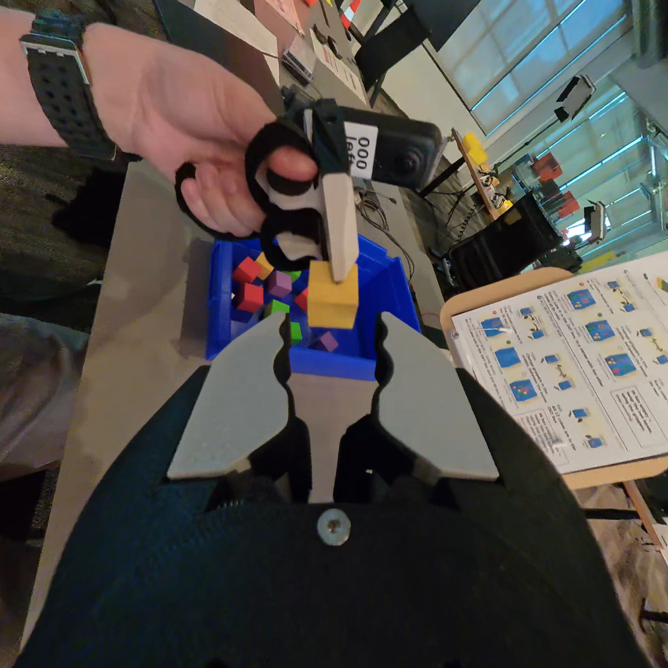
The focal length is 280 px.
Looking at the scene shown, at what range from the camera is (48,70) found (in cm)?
16.3

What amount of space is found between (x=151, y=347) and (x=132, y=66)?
0.707 feet

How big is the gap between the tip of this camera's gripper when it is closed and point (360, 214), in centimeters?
65.2

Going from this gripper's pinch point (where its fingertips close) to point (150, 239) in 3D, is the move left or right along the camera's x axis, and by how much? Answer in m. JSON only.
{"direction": "left", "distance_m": 0.212}

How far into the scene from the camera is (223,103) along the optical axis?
0.160 meters

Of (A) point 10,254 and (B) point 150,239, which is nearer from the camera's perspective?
(B) point 150,239

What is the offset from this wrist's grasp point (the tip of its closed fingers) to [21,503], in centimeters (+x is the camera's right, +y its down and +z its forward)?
(-38.5, 21.8, 20.1)

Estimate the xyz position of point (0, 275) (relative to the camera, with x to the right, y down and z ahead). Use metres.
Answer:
(-0.914, -0.161, 0.767)

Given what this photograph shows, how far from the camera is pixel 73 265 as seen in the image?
0.885m

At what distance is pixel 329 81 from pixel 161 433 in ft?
4.432

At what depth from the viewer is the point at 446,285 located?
2.835 m

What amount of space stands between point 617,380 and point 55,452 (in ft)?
2.563

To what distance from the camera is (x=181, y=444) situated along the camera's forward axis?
6.8cm

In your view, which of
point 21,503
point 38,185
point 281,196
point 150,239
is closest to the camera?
point 281,196

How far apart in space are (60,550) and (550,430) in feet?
1.903

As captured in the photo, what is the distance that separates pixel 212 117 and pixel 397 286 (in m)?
0.368

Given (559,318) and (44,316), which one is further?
(44,316)

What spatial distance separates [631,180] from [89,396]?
779.2 cm

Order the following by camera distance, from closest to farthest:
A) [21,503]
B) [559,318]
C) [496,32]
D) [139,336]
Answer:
[139,336] → [21,503] → [559,318] → [496,32]

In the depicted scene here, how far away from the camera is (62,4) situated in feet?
4.115

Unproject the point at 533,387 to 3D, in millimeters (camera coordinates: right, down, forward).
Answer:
(325, 87, 457)

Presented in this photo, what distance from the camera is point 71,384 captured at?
0.337 m

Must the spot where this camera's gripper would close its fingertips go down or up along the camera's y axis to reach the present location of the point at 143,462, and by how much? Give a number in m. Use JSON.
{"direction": "down", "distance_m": 0.038}

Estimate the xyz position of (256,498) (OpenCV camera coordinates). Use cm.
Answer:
(-1.6, 3.3, 5.7)

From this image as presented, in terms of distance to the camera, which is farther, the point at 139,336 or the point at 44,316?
the point at 44,316

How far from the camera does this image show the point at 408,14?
172.5 centimetres

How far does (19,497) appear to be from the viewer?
1.136ft
